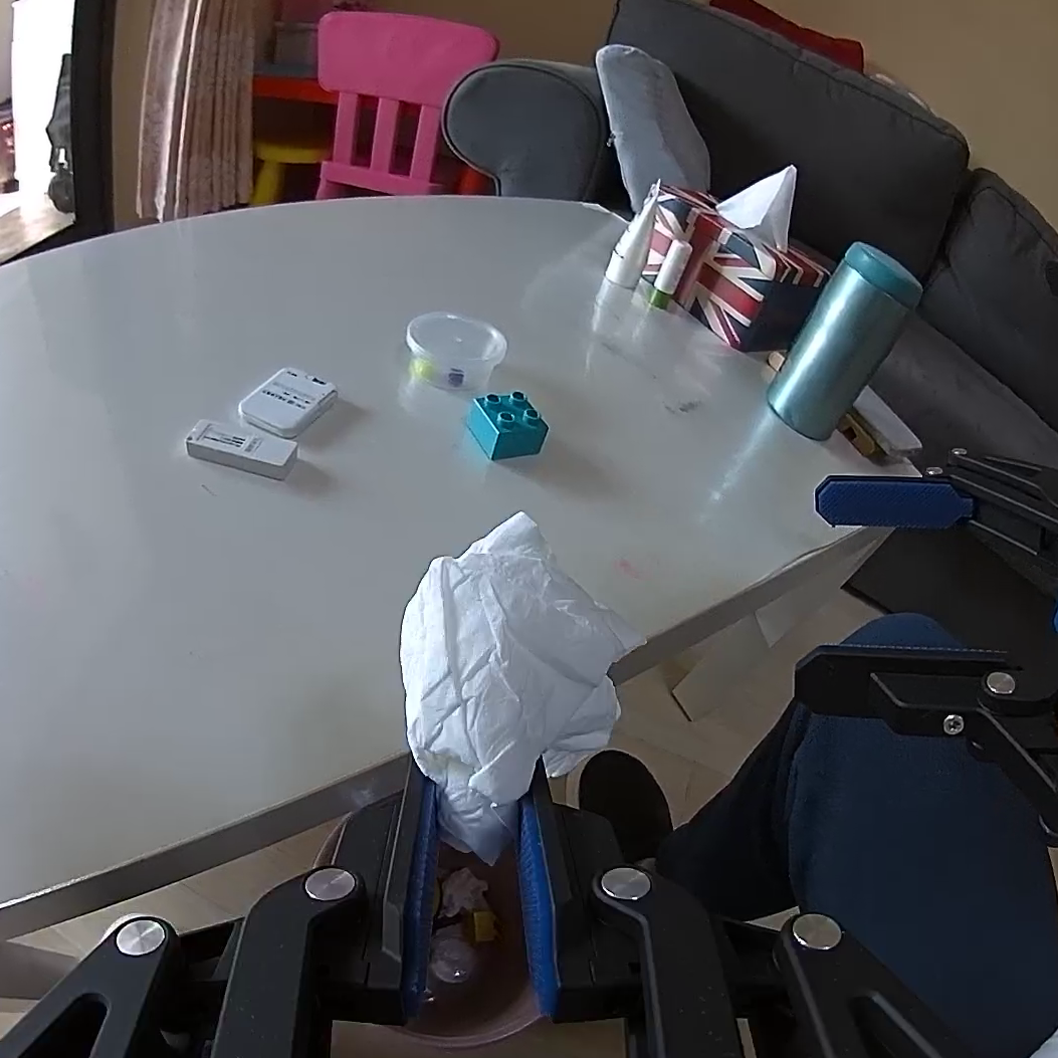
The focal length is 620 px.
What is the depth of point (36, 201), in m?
1.384
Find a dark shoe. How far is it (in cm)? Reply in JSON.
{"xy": [616, 788], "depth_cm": 67.6}
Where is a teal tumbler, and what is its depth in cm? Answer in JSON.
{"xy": [861, 311], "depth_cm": 33.6}
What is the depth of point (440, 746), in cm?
10.2
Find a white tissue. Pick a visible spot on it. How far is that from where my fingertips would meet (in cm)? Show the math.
Where the fingertips would meet: pixel (476, 776), depth ≈ 13.1 cm
White tissue: pixel (509, 652), depth ≈ 10.8 cm
Ahead = object depth − fingertip depth = 10.8 − 13.1 = -2.3 cm
Right of the fingertips ≈ 0.6 cm
Down from the fingertips ≈ -2.8 cm
Distance = √(ahead² + right² + down²) = √((-2.3)² + 0.6² + (-2.8)²) = 3.7 cm
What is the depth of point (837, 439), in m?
0.443
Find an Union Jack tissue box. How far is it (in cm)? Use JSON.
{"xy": [756, 293], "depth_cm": 44.0}
